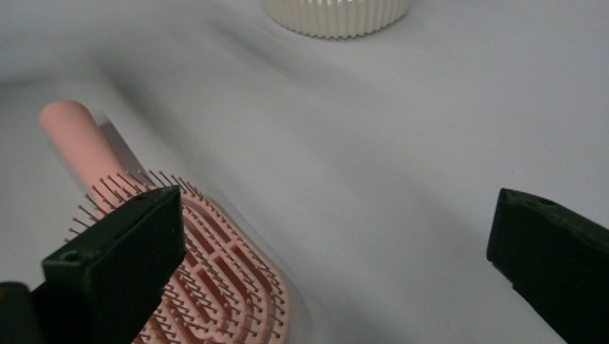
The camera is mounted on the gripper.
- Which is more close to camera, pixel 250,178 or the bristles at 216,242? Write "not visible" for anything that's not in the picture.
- The bristles at 216,242.
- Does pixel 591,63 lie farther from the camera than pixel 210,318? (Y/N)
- Y.
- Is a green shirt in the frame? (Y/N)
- N.
